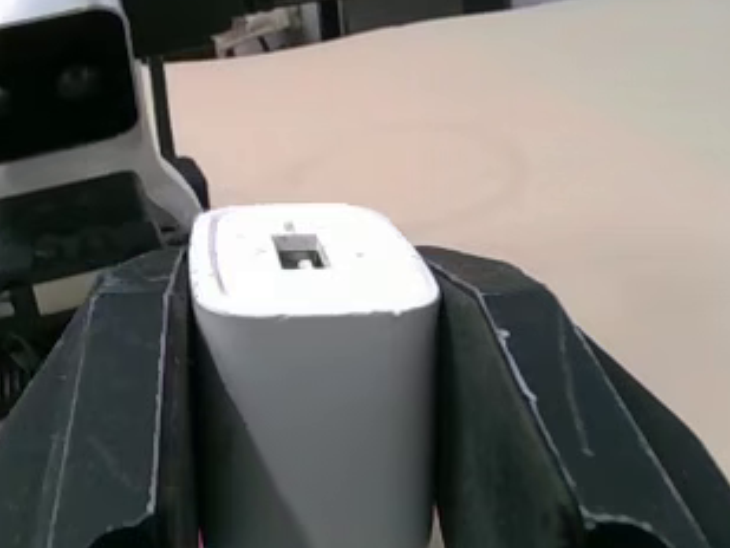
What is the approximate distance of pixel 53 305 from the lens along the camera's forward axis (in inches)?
6.80

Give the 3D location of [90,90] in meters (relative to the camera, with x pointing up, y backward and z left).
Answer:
(0.036, -0.175, 0.053)

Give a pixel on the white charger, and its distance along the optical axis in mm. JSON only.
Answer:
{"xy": [310, 400], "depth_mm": 80}

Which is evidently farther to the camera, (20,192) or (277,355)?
(20,192)

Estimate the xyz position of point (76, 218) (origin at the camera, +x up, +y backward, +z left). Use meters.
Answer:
(0.011, -0.183, 0.058)

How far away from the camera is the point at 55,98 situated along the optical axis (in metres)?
0.173

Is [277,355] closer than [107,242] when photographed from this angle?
Yes

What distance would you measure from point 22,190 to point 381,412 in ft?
0.441

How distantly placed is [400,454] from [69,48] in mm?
113

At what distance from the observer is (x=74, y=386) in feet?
0.223

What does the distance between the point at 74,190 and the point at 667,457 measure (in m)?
0.151

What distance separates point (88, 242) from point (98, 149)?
0.025 m

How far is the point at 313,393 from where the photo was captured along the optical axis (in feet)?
0.263

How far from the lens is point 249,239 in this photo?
0.308 ft

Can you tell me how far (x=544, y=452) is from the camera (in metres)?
0.067

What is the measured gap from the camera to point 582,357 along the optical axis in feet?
0.248

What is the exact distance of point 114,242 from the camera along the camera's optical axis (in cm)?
17.7
